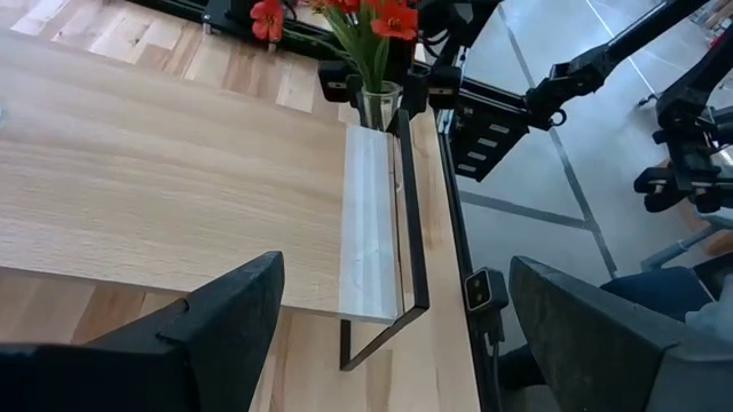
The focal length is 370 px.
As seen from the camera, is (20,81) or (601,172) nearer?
(20,81)

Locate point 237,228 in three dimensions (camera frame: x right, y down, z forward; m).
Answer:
(-0.095, 0.014, 0.269)

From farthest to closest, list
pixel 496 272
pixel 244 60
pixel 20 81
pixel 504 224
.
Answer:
pixel 504 224, pixel 244 60, pixel 496 272, pixel 20 81

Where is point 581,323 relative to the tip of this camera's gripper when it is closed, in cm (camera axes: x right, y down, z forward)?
(3.6, 0.6, -3.0)

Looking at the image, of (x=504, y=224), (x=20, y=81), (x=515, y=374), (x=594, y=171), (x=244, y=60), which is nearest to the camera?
(x=20, y=81)

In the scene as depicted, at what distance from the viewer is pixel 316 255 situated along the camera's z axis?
0.911ft

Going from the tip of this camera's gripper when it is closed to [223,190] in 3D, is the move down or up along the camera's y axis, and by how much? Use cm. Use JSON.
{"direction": "up", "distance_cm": 3.3}

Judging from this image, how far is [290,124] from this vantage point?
0.34 metres

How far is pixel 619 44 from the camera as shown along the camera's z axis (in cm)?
64.2

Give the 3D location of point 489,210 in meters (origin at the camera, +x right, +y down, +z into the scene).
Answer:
(0.641, 0.006, 1.966)

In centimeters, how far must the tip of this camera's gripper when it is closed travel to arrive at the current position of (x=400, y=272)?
18.6

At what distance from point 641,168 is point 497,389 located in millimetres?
3117

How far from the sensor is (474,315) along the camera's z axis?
0.46 metres

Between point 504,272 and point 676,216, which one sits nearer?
point 504,272

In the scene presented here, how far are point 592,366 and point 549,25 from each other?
4.29 metres

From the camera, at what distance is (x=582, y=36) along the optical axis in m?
3.71

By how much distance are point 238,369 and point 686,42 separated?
256.58 inches

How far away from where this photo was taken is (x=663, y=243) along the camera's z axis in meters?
2.34

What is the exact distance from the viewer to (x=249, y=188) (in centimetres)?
29.1

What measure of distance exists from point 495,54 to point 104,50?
9.309 ft

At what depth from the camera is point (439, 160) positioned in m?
0.62

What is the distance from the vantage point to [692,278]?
4.188 ft

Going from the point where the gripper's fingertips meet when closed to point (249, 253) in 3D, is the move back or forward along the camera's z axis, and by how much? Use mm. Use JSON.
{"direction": "forward", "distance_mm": 152}

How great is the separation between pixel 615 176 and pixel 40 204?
10.141 ft

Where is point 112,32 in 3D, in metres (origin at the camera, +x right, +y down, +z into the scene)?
(-0.369, -0.254, 0.528)

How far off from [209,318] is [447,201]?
53.0 centimetres
